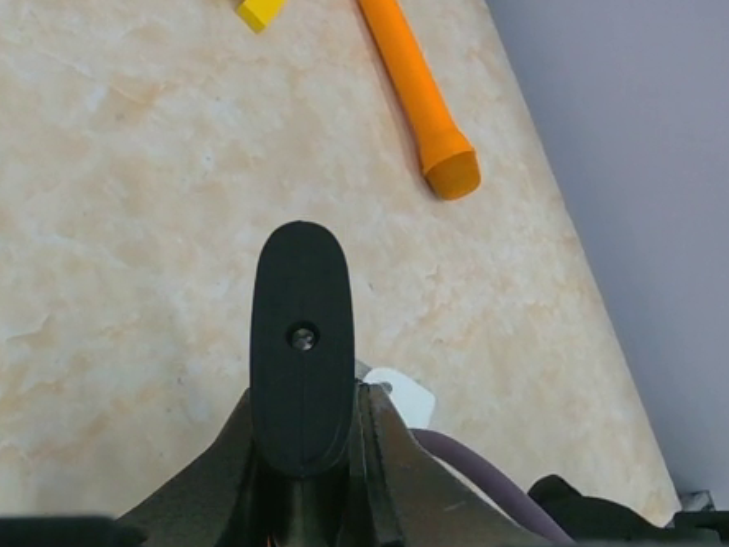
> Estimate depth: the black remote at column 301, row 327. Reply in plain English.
The depth of the black remote at column 301, row 327 is 10.3 cm.
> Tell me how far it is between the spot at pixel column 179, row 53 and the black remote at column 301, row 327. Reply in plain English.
The vector from the spot at pixel column 179, row 53 to the black remote at column 301, row 327 has a length of 45.0 cm.
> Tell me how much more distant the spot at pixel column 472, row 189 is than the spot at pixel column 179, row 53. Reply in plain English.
The additional distance from the camera to the spot at pixel column 472, row 189, beyond the spot at pixel column 179, row 53, is 14.3 cm.
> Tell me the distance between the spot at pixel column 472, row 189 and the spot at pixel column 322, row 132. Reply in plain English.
Between the spot at pixel column 472, row 189 and the spot at pixel column 322, row 132, the distance is 15.0 cm.
